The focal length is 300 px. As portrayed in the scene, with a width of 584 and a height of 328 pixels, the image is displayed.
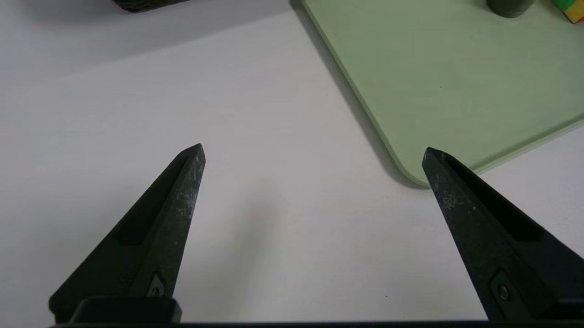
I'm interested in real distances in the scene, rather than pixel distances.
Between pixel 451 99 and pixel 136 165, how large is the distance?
0.946 ft

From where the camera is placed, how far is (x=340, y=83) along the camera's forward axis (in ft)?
0.915

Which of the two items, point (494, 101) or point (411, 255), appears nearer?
point (411, 255)

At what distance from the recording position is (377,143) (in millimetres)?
259

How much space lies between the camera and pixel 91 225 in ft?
0.710

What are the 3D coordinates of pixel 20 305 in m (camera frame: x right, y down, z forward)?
(-0.181, 0.093, 0.195)

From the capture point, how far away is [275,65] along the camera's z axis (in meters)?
0.280

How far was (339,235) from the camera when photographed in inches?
8.97

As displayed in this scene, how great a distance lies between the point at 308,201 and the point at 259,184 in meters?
0.041

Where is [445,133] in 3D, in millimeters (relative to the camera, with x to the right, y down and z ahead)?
(140, -29, 265)

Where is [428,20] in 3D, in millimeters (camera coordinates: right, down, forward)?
(148, -157, 315)

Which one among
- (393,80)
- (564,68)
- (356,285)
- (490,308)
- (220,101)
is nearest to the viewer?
(490,308)

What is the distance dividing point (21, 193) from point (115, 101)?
0.098 m

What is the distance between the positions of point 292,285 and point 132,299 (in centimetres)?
16.9

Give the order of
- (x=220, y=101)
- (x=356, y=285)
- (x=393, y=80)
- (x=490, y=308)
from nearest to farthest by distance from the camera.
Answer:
(x=490, y=308) < (x=356, y=285) < (x=220, y=101) < (x=393, y=80)

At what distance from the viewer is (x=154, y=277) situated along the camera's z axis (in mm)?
74

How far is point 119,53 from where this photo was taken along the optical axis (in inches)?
10.70

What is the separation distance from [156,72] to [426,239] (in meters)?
0.274

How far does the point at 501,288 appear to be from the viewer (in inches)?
3.03

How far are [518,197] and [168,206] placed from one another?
28.5cm

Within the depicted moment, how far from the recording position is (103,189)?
226 millimetres

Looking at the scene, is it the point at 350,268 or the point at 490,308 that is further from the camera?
the point at 350,268

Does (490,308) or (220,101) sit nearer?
(490,308)
